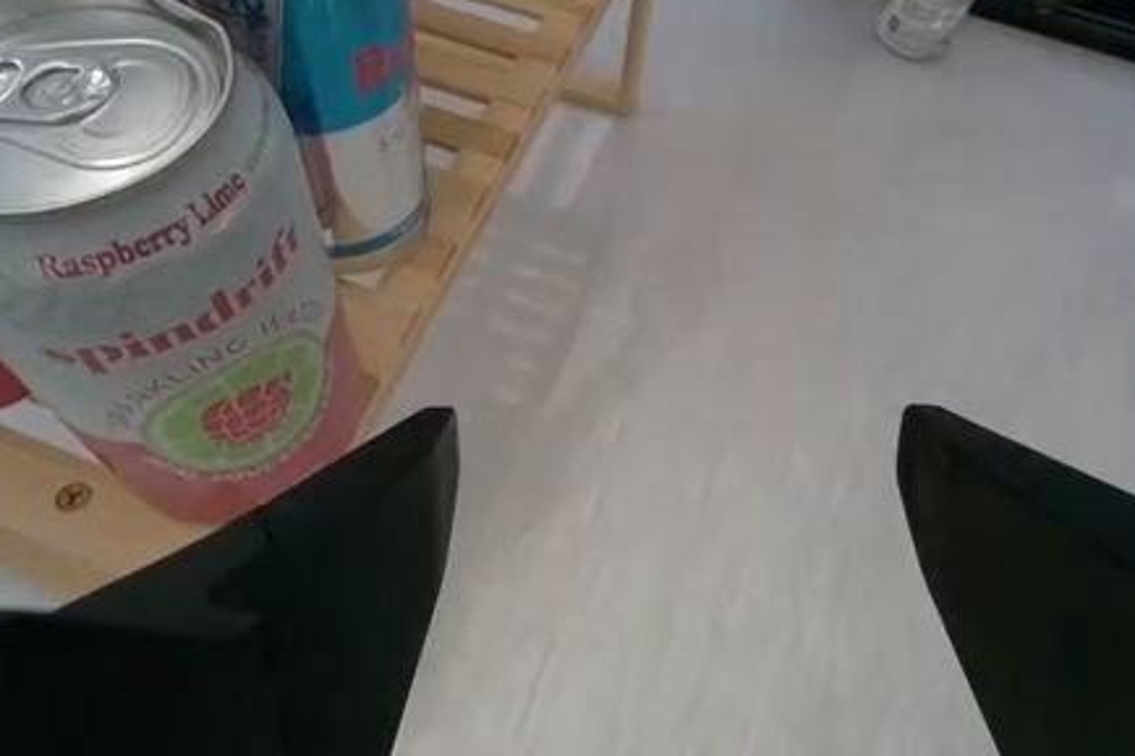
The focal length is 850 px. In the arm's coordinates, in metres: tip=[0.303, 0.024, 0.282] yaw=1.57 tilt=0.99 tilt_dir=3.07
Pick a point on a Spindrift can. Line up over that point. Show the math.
Spindrift can: pixel (116, 231)
Where the gripper would land: below the picture
Error right in the picture ≈ -0.081 m
Error up in the picture ≈ 0.032 m
Picture right, in the arm's axes = (cos(yaw), sin(yaw)) = (cos(1.57), sin(1.57)) = (0.001, 1.000)
Picture up, in the arm's axes = (-sin(yaw), cos(yaw)) = (-1.000, 0.001)
Move = error right × picture right + error up × picture up = -0.081 × (0.001, 1.000) + 0.032 × (-1.000, 0.001) = (-0.032, -0.081) m
Target = tip + move = (0.303, 0.024) + (-0.032, -0.081) = (0.271, -0.057) m
Distance to move = √((-0.032)² + (-0.081)²) = 0.087 m
Lined up already (within 0.02 m)? 0.087 ≥ 0.02, so no
